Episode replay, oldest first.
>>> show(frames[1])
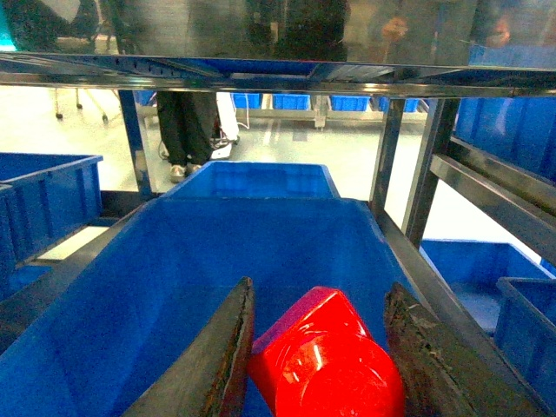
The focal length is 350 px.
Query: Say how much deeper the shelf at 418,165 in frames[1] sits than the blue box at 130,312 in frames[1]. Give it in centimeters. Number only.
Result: 48
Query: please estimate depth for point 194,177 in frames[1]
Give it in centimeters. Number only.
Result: 83
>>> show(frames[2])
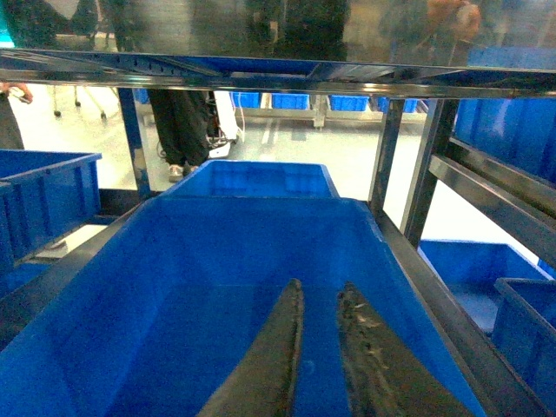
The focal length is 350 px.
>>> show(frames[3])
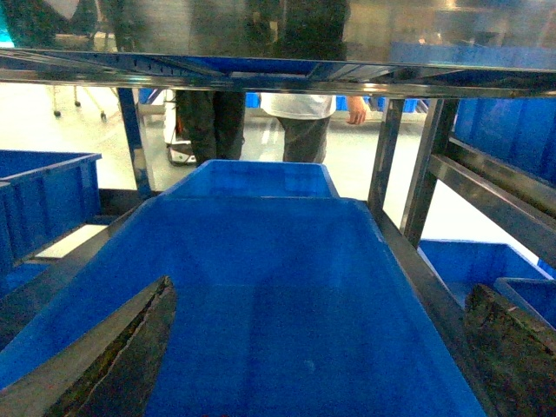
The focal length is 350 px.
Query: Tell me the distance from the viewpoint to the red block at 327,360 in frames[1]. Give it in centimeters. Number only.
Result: 8
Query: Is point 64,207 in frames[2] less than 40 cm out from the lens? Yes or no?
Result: No.
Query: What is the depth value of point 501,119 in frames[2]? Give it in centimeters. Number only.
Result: 72
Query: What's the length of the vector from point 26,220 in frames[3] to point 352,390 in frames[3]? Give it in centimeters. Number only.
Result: 72
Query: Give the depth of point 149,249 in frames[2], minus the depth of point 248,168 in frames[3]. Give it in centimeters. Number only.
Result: -50
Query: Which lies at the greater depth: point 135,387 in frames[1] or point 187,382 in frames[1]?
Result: point 135,387 in frames[1]
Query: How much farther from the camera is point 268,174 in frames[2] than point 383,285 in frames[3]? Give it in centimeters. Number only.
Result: 62
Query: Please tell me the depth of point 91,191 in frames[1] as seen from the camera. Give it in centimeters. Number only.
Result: 89
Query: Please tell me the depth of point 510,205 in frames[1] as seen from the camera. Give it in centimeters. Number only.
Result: 58
